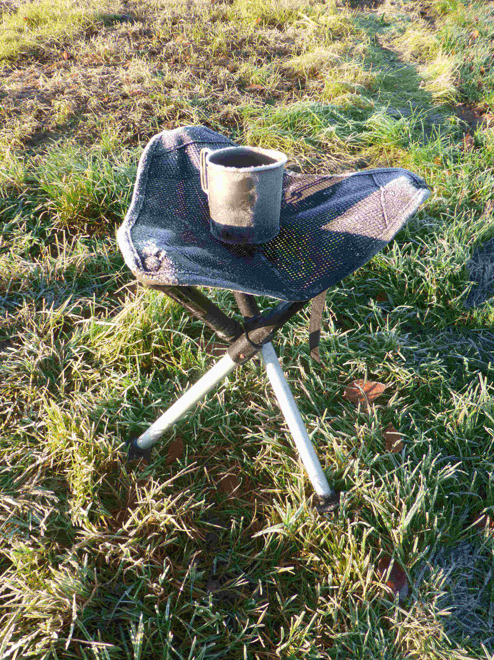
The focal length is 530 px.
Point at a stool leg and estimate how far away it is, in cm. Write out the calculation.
Position in the image: (295, 421)
Edges: (264, 344), (325, 496)
Size in the image = sqrt((325 - 264)**2 + (496 - 344)**2) = 164 px
True size ~ 21.1 cm
Depth = focal length * true size / size in the image = 530 * 21.1 / 164 = 68.2 cm
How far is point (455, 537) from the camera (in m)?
0.751
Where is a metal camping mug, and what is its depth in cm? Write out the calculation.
Position in the image: (243, 193)
Edges: (237, 146), (250, 244)
Size in the image = sqrt((250 - 237)**2 + (244 - 146)**2) = 99 px
True size ~ 10.0 cm
Depth = focal length * true size / size in the image = 530 * 10.0 / 99 = 53.5 cm
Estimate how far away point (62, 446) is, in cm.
77.9
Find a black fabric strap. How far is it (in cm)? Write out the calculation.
Position in the image: (316, 325)
Edges: (313, 359), (320, 293)
Size in the image = sqrt((320 - 313)**2 + (359 - 293)**2) = 66 px
True size ~ 8.1 cm
Depth = focal length * true size / size in the image = 530 * 8.1 / 66 = 65.0 cm
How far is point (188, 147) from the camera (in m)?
0.653
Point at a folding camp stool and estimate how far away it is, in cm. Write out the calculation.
Position in the image: (265, 268)
Edges: (173, 298), (423, 181)
Size in the image = sqrt((423 - 173)**2 + (298 - 181)**2) = 276 px
True size ~ 30.4 cm
Depth = focal length * true size / size in the image = 530 * 30.4 / 276 = 58.4 cm
